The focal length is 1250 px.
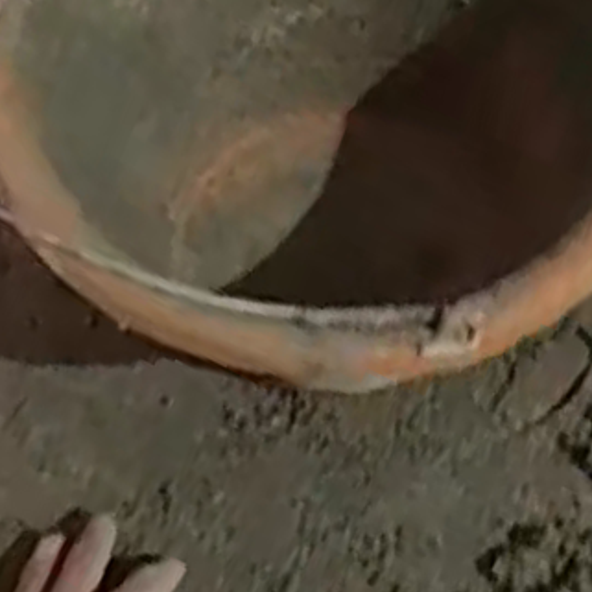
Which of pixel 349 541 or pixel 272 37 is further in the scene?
pixel 272 37

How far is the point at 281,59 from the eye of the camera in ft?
1.99

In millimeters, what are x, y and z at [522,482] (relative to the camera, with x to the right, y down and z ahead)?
(99, 82, 540)

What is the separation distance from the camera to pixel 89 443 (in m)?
0.57

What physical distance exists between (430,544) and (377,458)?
4.8 cm

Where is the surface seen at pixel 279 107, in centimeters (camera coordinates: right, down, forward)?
(-0.8, -9.2, 62.2)

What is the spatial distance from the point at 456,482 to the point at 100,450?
160 mm

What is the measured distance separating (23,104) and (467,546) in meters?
0.25

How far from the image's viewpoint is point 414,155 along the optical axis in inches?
23.68

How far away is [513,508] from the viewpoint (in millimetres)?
533

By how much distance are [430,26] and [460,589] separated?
10.03 inches

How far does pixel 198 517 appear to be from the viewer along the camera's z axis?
1.781ft

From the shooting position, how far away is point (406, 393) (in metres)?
0.57

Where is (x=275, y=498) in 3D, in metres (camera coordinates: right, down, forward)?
(-0.009, 0.089, 0.547)

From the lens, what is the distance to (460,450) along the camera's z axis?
1.815 feet

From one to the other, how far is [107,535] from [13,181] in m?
0.16

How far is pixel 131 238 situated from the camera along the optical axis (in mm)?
561

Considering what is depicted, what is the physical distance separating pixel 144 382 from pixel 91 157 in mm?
118

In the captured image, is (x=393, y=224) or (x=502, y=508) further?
(x=393, y=224)

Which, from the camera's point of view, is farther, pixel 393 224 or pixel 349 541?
pixel 393 224

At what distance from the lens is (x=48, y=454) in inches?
22.34
